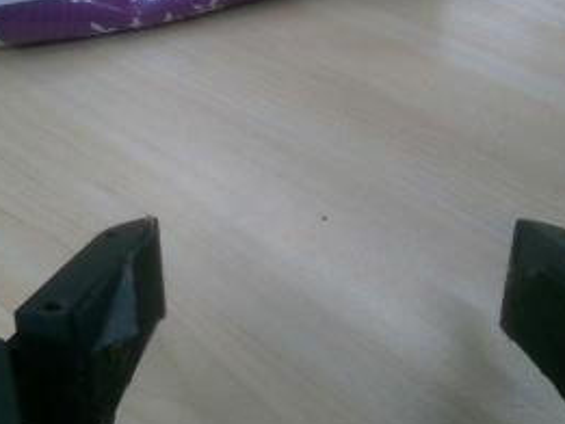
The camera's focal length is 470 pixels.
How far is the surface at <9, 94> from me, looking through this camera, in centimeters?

approx. 17 centimeters

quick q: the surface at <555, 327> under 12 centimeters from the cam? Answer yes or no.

yes

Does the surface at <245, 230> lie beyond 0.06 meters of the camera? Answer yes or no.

yes

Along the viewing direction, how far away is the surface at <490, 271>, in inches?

approx. 5 inches

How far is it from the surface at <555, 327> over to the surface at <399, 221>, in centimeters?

approx. 6 centimeters

